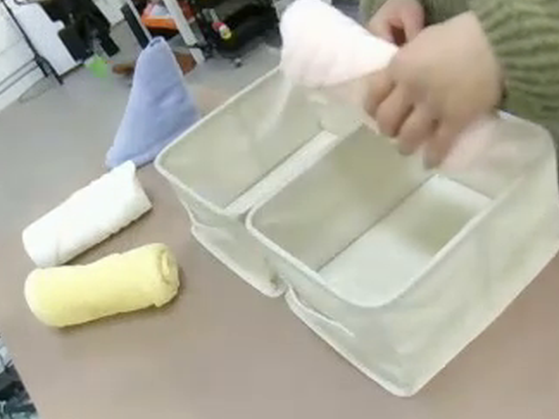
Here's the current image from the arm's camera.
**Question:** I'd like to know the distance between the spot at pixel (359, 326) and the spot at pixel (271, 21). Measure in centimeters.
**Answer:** Best guess: 307.7 centimeters.

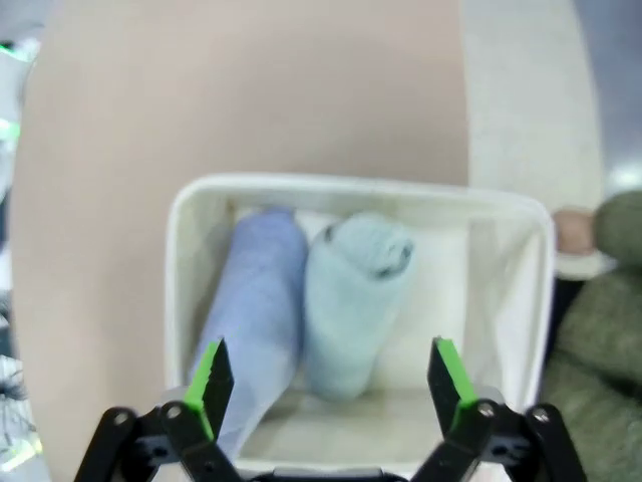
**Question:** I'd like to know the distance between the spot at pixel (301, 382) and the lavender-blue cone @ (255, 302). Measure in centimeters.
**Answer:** Best guess: 14.1 centimeters.

